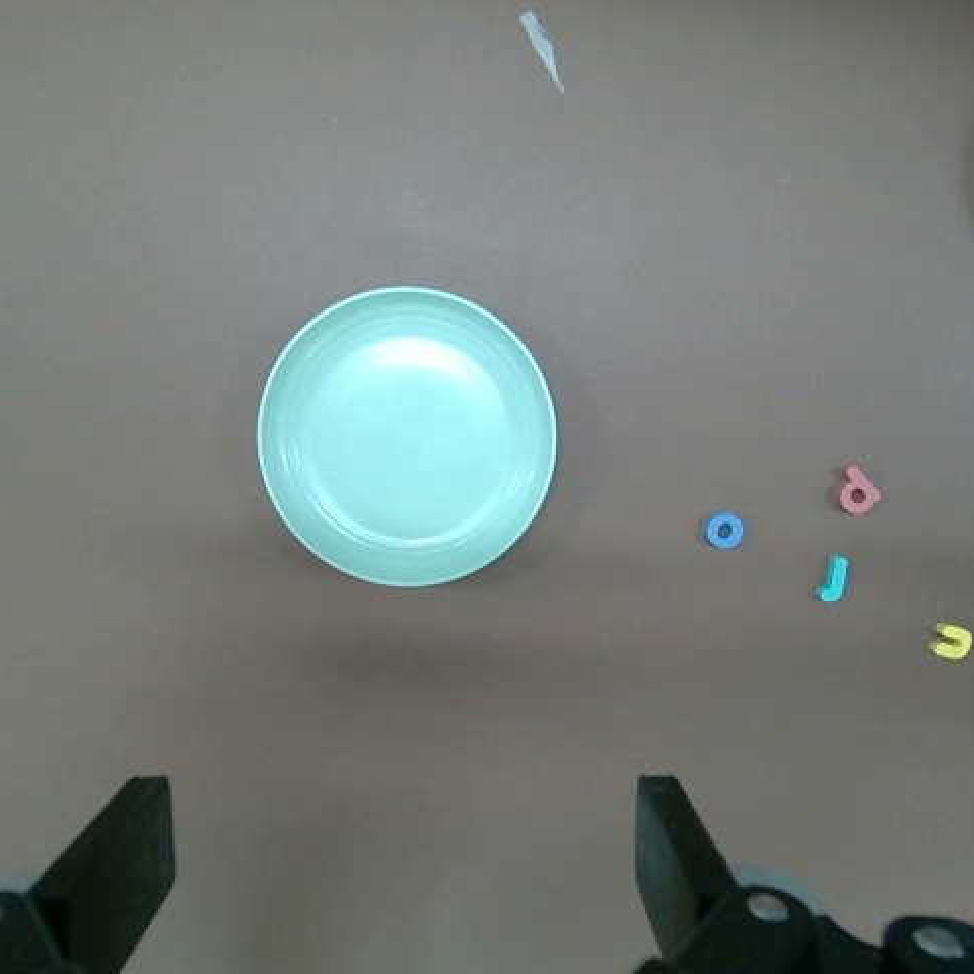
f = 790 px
> How much do I need to move up or down, in my own frame, to center the gripper on the green plate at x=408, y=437? Answer in a sentence.
That's 69 millimeters up, gripper frame.
> What's the forward offset of the green plate from the fingertips along the tool axis? Tell me briefly.
About 382 millimeters, forward only.
